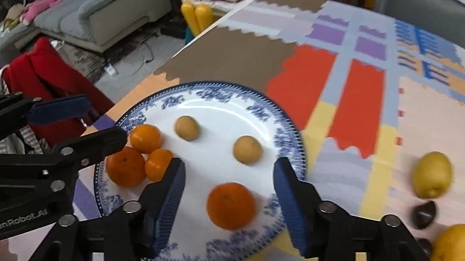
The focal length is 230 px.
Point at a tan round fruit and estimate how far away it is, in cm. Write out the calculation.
Pixel: (247, 150)
Edge pixels: (237, 140), (258, 161)
Span in pixels = sqrt((258 - 237)^2 + (161 - 140)^2) = 30 px
Physical span ≈ 2.7 cm
Depth = focal length * physical span / span in pixels = 230 * 2.7 / 30 = 20.7 cm
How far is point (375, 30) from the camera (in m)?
0.392
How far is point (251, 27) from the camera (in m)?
0.414
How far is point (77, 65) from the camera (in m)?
1.790
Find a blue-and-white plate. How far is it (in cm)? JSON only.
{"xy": [228, 111], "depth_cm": 26.2}
